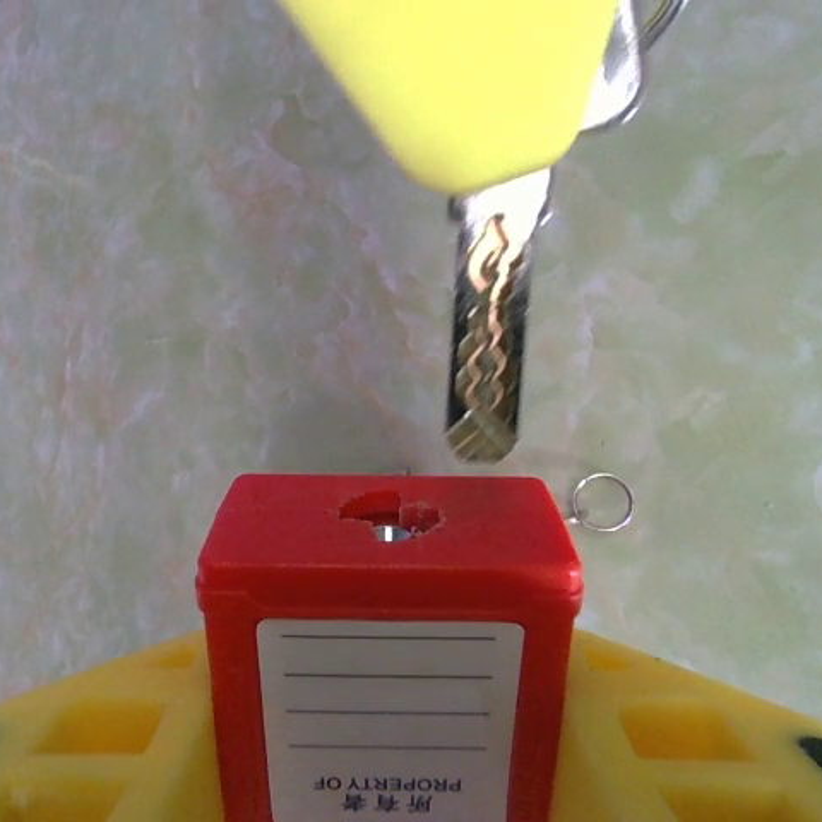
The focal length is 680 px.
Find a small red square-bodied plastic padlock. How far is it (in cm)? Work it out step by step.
Pixel: (391, 615)
Endpoints: (209, 649), (569, 649)
Size in the image = 569 - 209 = 360 px
Actual size: about 3.6 cm
Depth = focal length * actual size / size in the image = 680 * 3.6 / 360 = 6.8 cm
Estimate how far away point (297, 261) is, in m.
0.354
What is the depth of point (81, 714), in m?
0.068
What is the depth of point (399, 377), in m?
0.314
